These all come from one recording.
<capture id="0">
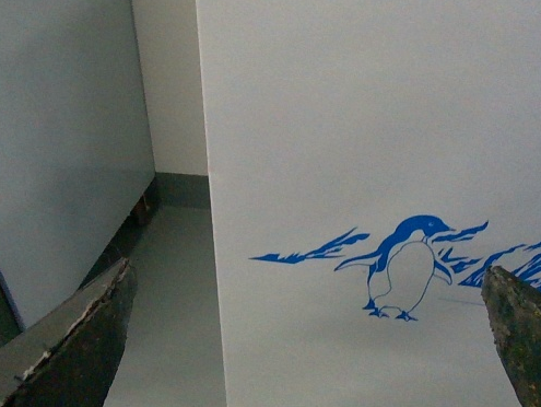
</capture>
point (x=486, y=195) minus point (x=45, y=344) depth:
277 millimetres
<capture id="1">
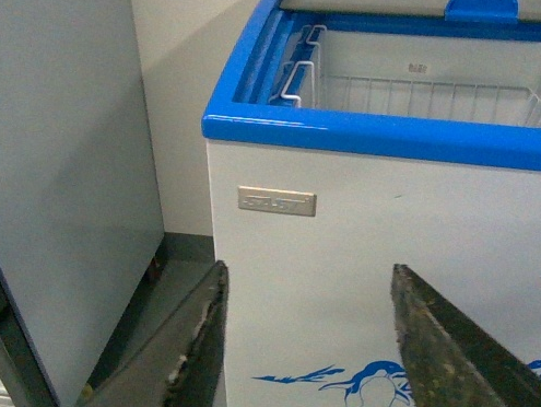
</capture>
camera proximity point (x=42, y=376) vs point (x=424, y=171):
point (x=424, y=171)
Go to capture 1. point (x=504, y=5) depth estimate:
481 millimetres
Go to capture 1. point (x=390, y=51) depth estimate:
796 millimetres
